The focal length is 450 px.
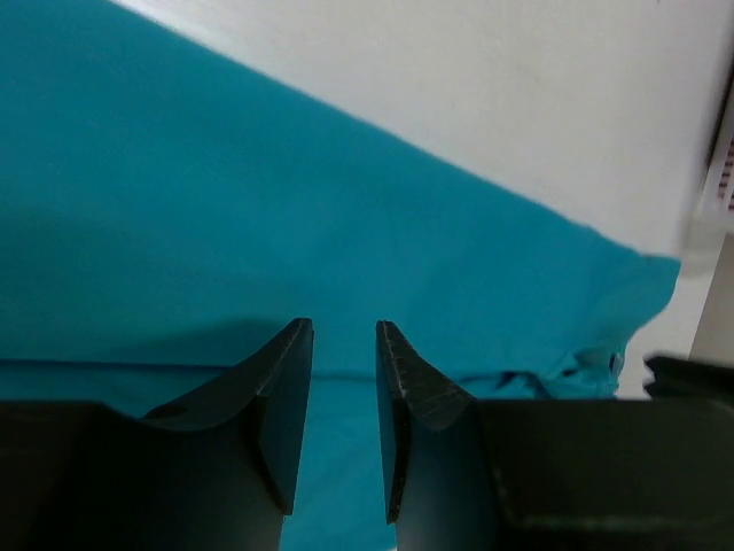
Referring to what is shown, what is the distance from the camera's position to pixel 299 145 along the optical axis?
162 mm

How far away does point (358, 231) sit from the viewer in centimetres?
19.2

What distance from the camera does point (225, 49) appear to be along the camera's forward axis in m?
0.15

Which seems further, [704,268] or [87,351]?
[704,268]

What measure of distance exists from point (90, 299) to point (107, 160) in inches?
1.61

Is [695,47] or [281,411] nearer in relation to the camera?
[281,411]

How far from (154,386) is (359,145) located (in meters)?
0.12

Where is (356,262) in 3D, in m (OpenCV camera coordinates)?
(-0.001, -0.008, 0.196)

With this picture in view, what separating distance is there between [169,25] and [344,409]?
0.543 feet

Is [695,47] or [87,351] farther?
[695,47]

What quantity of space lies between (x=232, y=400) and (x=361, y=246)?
12.2cm

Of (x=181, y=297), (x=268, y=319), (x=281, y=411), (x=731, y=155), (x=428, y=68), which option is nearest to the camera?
(x=281, y=411)

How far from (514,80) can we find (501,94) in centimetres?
1.3

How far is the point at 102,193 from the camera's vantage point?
12.9cm

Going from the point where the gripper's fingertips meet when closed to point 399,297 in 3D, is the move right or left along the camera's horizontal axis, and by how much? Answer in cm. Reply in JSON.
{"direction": "right", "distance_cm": 2.5}

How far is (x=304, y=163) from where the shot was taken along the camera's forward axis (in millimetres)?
166

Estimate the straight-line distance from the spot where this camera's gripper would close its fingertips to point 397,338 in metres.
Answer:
0.03

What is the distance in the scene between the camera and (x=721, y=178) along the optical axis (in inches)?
18.02

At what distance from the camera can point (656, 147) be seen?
0.38 meters

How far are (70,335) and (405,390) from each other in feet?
0.34

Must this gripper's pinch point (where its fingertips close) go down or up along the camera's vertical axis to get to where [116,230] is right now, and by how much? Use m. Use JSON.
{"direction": "up", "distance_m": 0.032}

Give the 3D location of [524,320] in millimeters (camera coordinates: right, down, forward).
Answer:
(107, 26, 290)

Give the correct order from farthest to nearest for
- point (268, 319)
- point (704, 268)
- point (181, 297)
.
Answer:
point (704, 268), point (268, 319), point (181, 297)

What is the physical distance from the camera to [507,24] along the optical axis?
227mm

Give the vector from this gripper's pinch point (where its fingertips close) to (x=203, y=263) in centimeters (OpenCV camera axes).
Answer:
(-4.7, -2.2, 0.3)

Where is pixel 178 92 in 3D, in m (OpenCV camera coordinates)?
(-0.054, -0.056, 0.135)

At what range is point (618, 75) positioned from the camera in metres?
0.31
